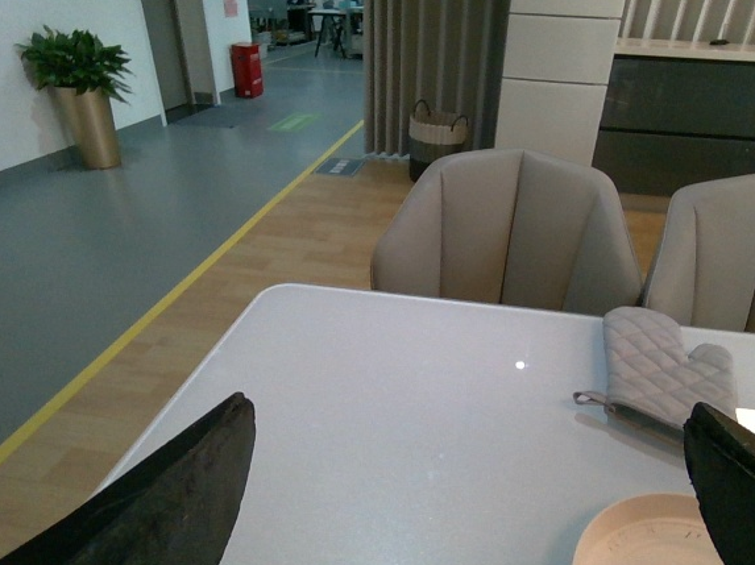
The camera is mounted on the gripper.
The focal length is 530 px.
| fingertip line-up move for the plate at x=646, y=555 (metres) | right by 0.183, then down by 0.332 |
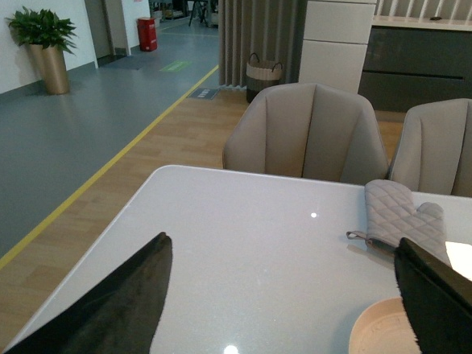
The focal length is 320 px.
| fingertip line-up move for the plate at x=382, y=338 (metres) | right by 0.167, then down by 0.331 |
